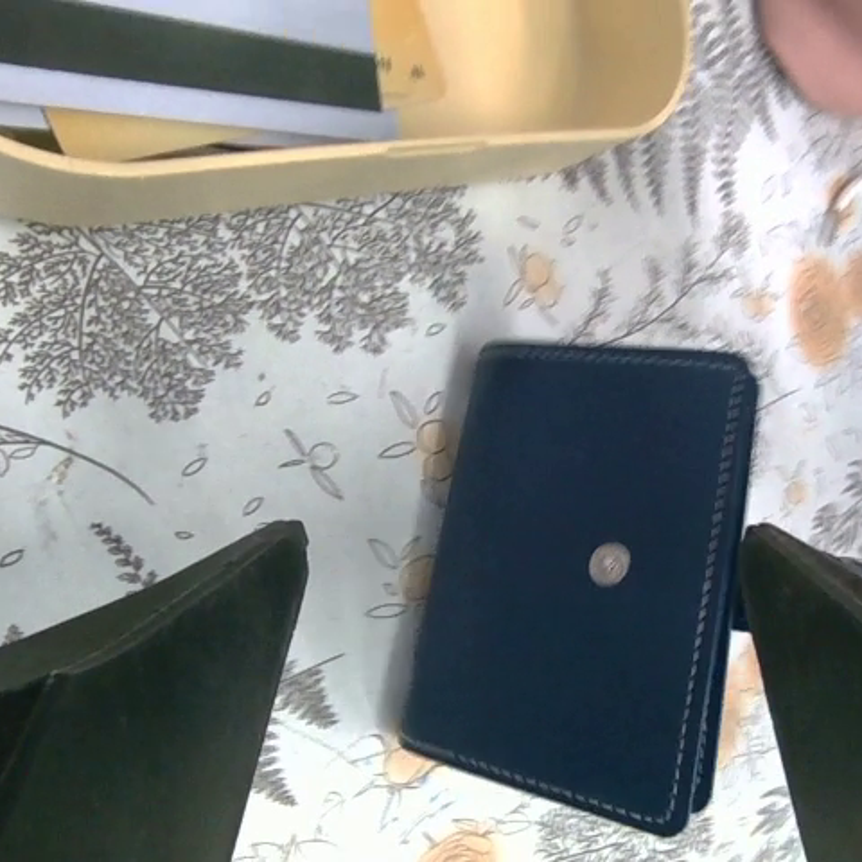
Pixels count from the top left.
Input: How much lateral travel brings the tool tip in line with the beige dish at (566, 67)? Tell me briefly.
Output: Looks like 1.1 centimeters to the right.
Input: How much reach is still needed along the approach axis to get level with the beige dish at (566, 67)? Tell me briefly.
Output: 15.2 centimeters.
